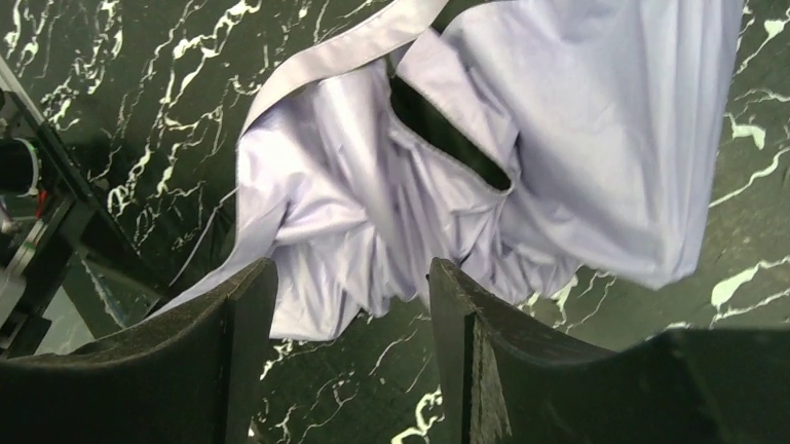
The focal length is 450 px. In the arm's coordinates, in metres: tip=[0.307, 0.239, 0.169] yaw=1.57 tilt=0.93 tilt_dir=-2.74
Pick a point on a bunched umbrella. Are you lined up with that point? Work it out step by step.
Bunched umbrella: at (400, 189)
Spot straight below the gripper: (429, 243)
Gap right in the picture ≈ -0.013 m
Gap up in the picture ≈ 0.027 m
Picture right, in the arm's axes = (cos(yaw), sin(yaw)) = (cos(1.57), sin(1.57)) = (0.001, 1.000)
Picture up, in the arm's axes = (-sin(yaw), cos(yaw)) = (-1.000, 0.001)
Move = gap right × picture right + gap up × picture up = -0.013 × (0.001, 1.000) + 0.027 × (-1.000, 0.001) = (-0.027, -0.013) m
Goal = tip + move = (0.307, 0.239) + (-0.027, -0.013) = (0.280, 0.226) m
Length of the move = √((-0.027)² + (-0.013)²) = 0.030 m
Lined up (within 0.02 m)? 0.030 ≥ 0.02, so no
